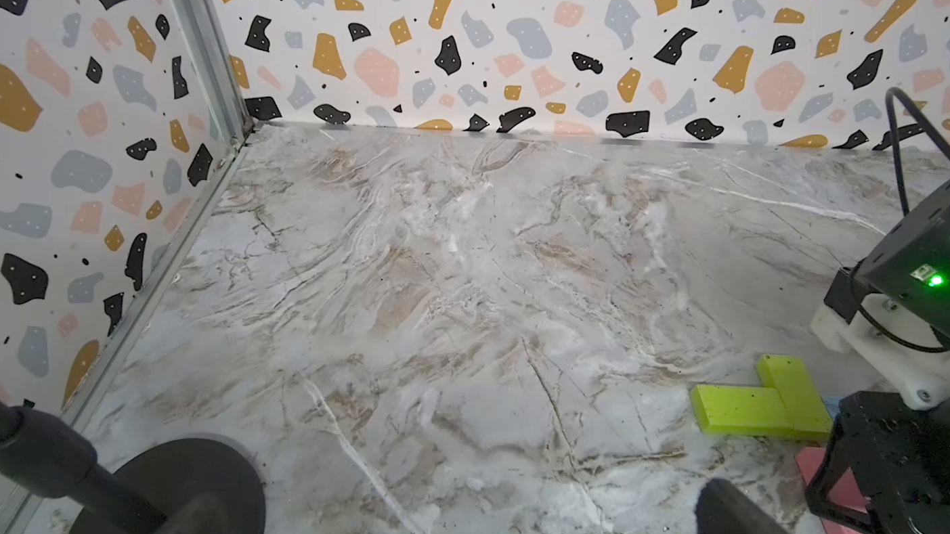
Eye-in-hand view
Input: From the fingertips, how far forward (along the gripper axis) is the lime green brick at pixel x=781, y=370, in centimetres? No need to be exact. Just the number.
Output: 21
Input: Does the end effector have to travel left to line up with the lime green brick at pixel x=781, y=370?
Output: No
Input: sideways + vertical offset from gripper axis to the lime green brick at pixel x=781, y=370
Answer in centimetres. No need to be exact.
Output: 25 right / 14 down
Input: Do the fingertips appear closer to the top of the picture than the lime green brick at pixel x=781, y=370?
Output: No
